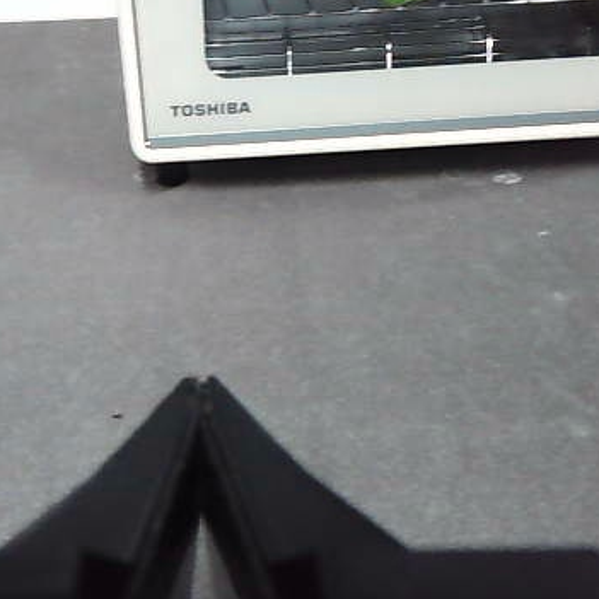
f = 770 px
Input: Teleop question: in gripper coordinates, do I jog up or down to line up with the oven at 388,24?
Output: Up
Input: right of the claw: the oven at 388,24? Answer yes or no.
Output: Yes
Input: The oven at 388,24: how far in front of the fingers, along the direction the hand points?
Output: 0.294 m
